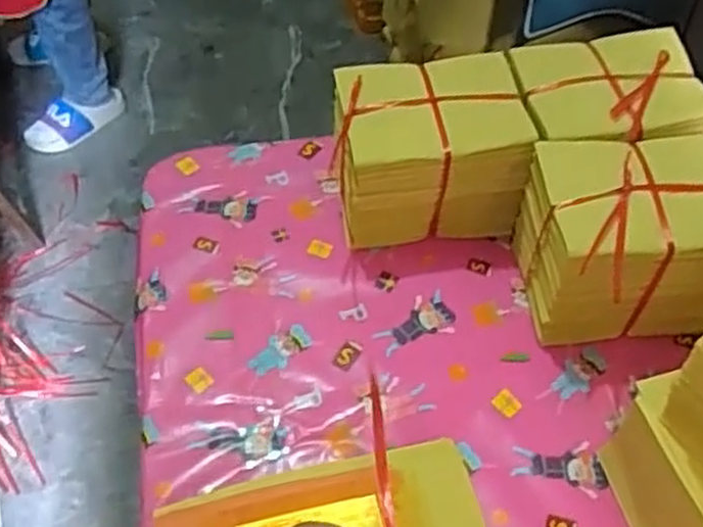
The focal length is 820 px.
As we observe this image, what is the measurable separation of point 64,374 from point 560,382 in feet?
3.583

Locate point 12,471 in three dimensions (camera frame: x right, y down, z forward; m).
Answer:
(-0.579, 0.356, 1.410)

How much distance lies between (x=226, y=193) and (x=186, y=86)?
4.061ft

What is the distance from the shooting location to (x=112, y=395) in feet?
4.856

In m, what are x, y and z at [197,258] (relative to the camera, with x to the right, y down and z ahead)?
(-0.142, -0.004, 0.756)

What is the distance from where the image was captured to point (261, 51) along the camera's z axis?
1.950 metres

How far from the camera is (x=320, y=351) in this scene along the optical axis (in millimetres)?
701

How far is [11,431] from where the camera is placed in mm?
1430

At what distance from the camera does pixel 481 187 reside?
28.35 inches

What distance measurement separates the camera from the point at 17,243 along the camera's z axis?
5.413 ft

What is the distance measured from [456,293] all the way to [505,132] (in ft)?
0.494

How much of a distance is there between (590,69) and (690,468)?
1.158ft

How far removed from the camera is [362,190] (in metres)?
0.695

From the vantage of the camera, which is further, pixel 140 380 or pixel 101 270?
pixel 101 270

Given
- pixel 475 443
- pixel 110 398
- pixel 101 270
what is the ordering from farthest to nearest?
pixel 101 270, pixel 110 398, pixel 475 443

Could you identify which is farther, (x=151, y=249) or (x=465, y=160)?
(x=151, y=249)

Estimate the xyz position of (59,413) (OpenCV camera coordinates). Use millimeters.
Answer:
(-522, 268, 1472)

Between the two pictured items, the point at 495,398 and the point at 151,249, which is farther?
the point at 151,249

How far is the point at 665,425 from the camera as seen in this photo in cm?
54.9

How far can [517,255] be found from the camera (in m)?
0.759

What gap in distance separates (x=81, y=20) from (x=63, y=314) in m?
0.593

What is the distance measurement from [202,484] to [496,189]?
0.350m

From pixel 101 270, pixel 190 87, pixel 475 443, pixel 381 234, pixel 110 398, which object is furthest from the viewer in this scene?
pixel 190 87
